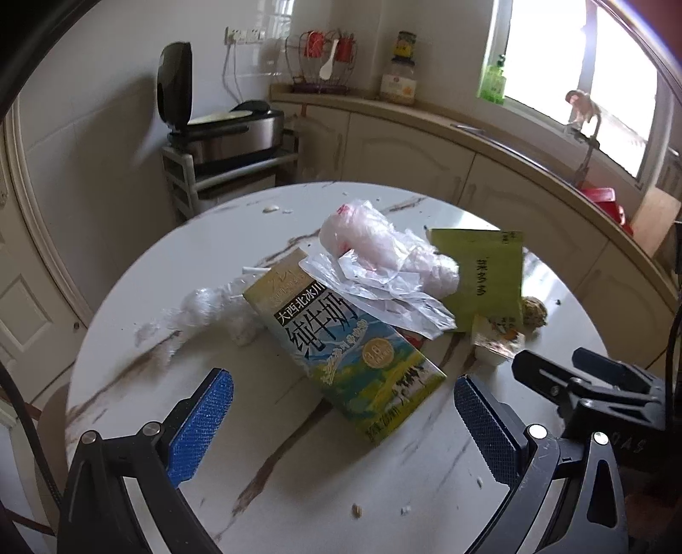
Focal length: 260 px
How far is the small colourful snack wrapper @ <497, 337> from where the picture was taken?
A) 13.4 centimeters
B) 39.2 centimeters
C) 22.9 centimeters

C)

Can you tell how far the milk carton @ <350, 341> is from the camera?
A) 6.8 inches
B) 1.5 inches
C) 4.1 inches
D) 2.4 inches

A)

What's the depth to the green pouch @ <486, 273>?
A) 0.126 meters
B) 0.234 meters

B)

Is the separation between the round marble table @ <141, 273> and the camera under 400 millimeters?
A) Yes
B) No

A)

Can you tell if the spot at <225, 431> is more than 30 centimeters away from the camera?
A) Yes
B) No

B)

